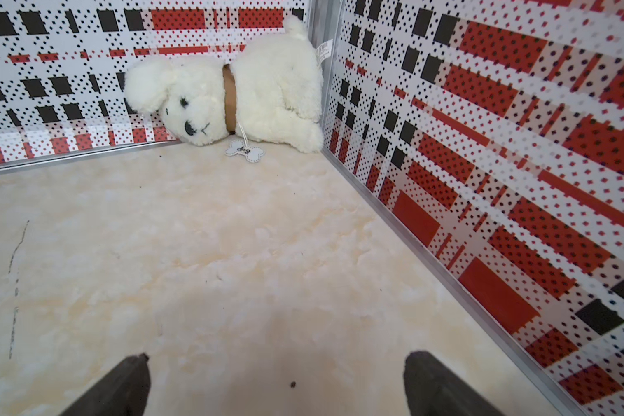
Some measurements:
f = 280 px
In this wrist-cam shot, is the white plush dog at pixel (178, 85) on the left or the right side of the fingers? left
Forward gap along the gripper's pointing direction between gripper tips and the white plush dog at pixel (178, 85) in cm? Roughly is fine. 33
